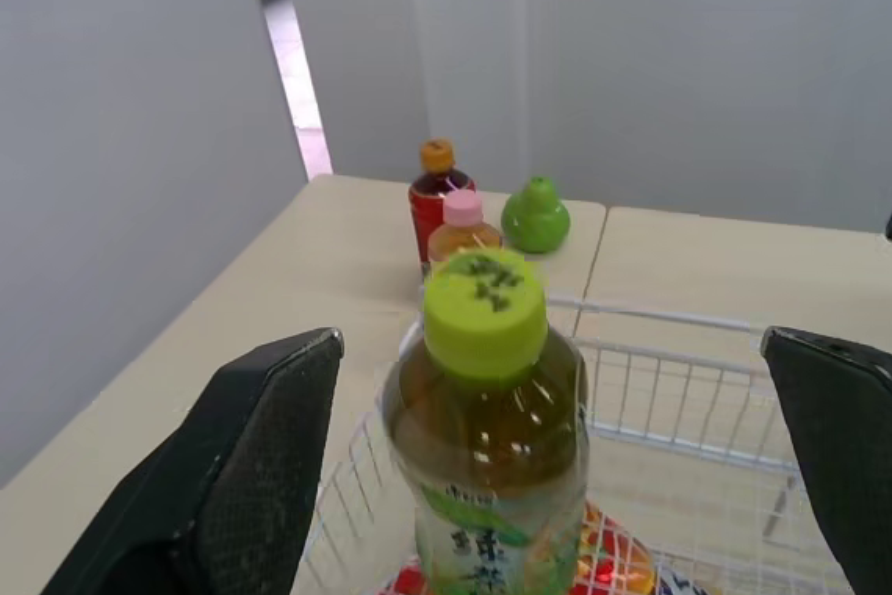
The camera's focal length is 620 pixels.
the bottle cap at pixel (484, 301) measured width: 2.8 cm.
the bottle cap at pixel (484, 301) depth from viewpoint: 14.6 cm.
